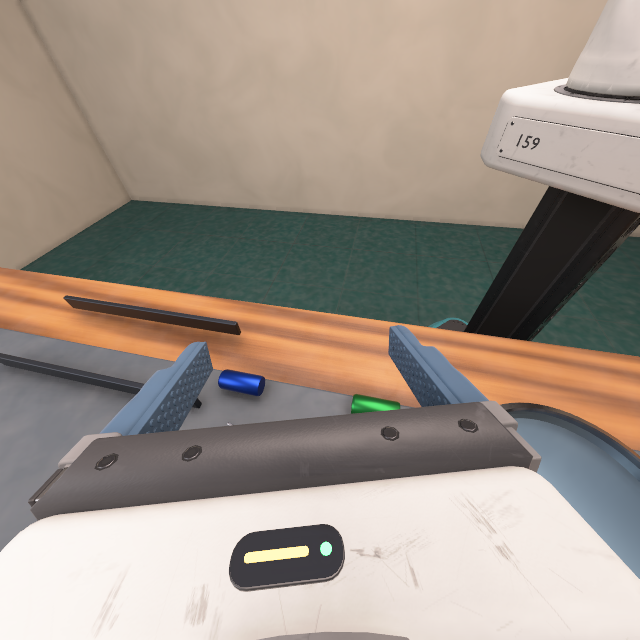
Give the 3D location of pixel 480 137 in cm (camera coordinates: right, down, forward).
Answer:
(102.8, -116.9, 166.9)

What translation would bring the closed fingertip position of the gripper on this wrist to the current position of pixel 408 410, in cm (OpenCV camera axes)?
(3.7, 0.9, -8.8)

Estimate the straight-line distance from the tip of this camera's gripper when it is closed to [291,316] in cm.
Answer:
29.3

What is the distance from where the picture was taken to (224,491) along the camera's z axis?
0.056 meters

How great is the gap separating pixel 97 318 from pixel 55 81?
2.743m

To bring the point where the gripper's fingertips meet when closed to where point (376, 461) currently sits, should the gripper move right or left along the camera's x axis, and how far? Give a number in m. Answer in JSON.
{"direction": "right", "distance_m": 0.025}

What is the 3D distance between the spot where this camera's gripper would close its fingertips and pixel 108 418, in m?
0.316

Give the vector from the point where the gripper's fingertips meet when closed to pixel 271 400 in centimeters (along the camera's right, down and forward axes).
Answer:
(-5.0, 8.5, 17.0)

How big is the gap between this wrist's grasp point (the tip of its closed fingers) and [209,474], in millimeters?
105

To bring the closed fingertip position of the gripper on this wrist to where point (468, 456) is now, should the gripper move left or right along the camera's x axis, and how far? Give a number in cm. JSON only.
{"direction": "right", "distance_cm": 4.6}

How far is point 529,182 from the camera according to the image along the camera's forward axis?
178.6cm

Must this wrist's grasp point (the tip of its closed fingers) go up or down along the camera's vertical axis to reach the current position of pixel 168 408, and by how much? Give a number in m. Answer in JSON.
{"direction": "down", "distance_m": 0.020}

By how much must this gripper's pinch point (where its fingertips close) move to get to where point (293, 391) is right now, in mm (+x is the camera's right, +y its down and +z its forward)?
(-23, 76, 177)

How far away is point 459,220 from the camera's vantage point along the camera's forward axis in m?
2.069

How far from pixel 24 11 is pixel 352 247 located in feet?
8.675

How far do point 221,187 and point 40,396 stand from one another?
2394 mm

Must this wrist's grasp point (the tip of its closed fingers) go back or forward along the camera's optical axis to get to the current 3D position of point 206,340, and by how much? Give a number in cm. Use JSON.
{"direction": "forward", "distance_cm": 26.0}

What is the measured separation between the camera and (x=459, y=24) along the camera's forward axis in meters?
1.357

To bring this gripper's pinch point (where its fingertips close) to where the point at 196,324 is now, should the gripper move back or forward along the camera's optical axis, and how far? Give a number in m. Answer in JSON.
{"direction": "forward", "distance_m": 0.246}

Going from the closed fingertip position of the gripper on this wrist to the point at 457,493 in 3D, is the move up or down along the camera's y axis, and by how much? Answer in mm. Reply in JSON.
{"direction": "down", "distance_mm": 17}
